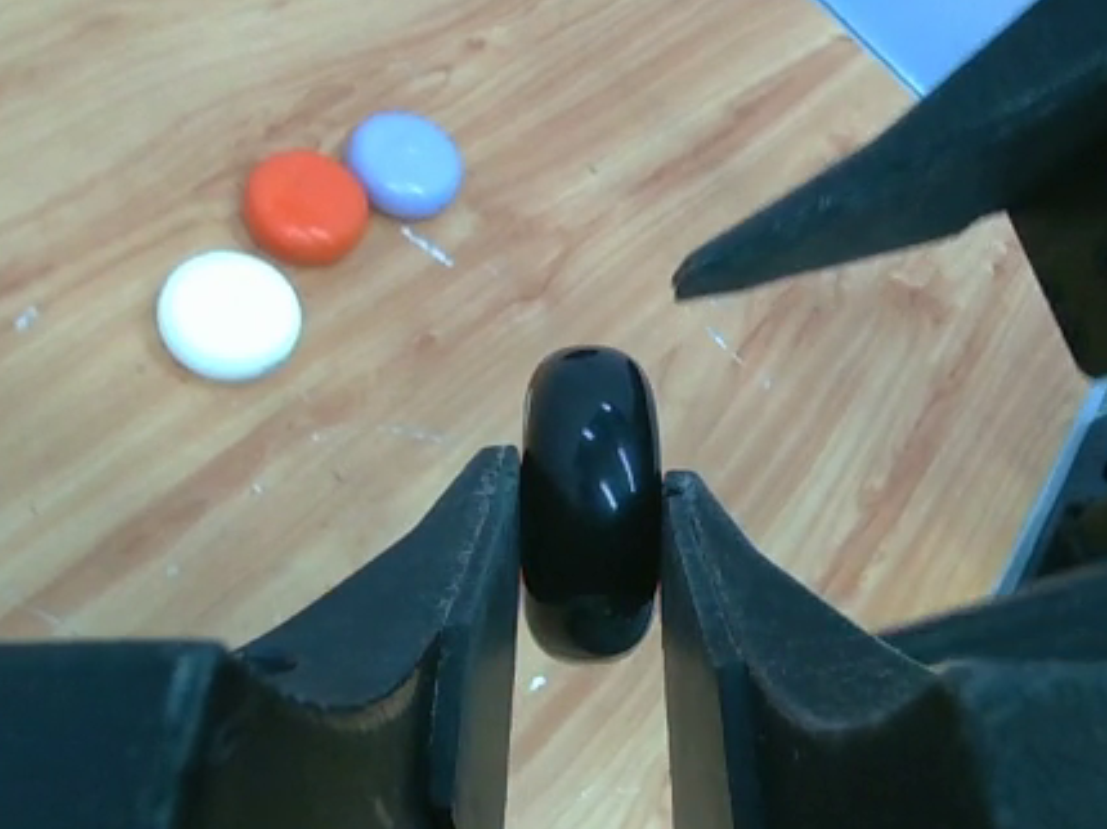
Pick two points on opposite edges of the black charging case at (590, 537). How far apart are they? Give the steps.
True size ≈ 4.5 cm
Edge pixels: (590, 348), (590, 660)
Apparent size = 660 - 348 = 312 px
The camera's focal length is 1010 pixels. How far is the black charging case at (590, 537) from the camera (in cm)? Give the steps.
Depth = focal length * true size / apparent size = 1010 * 4.5 / 312 = 14.6 cm
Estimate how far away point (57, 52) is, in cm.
39.9
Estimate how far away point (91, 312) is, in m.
0.353
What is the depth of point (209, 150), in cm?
40.8
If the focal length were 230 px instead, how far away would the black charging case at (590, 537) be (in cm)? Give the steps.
Depth = focal length * true size / apparent size = 230 * 4.5 / 312 = 3.3 cm
